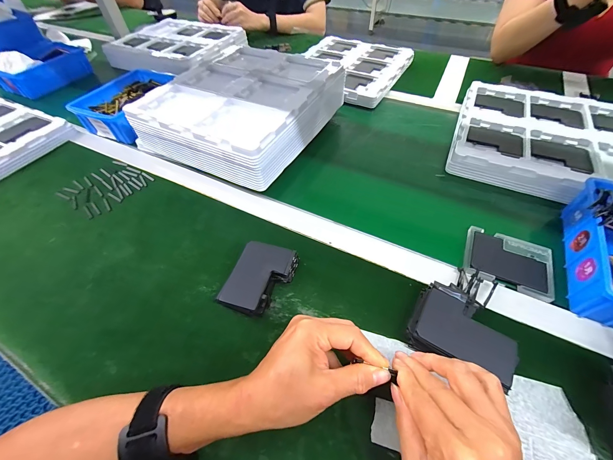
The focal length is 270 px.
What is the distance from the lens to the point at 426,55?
77.1 centimetres

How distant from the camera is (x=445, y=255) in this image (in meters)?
0.461

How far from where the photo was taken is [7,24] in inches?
26.13

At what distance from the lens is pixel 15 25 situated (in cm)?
68.1

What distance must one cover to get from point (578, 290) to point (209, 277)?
45.1cm

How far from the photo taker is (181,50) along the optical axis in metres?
0.711

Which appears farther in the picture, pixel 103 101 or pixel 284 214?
pixel 103 101

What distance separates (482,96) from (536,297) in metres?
0.437

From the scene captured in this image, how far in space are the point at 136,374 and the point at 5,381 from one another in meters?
0.345

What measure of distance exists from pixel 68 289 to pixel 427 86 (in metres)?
0.808

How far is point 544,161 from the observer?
17.15 inches

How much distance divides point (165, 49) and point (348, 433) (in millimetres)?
908

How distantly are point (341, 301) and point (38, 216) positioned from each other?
482 millimetres

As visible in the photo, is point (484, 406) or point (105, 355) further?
point (105, 355)

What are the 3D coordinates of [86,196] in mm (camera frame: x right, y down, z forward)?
(-367, -57, 444)

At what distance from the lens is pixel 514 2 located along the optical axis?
2.212ft

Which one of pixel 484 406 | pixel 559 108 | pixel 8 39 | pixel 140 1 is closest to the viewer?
pixel 484 406

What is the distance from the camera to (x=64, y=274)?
354 mm

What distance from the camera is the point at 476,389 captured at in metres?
0.193

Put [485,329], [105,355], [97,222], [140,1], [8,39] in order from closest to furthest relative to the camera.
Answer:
[485,329] → [105,355] → [97,222] → [8,39] → [140,1]

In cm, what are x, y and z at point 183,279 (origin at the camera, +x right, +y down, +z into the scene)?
(-16.2, 6.6, 35.1)

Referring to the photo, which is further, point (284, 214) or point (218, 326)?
point (284, 214)

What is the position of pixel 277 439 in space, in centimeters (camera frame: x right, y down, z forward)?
(-2.7, 19.2, 24.5)
